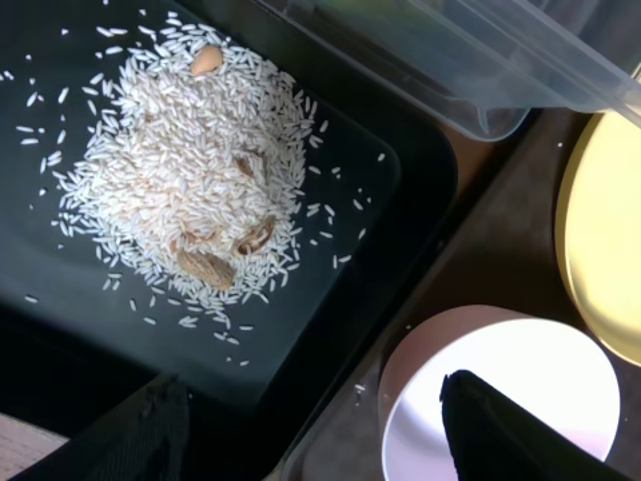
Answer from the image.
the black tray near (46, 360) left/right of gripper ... left
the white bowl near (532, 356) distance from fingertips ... 0.179 meters
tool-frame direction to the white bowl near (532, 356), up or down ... down
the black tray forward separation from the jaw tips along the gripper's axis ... 0.086 meters
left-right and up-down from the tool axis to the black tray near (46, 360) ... left 0.125 meters, down 0.067 meters
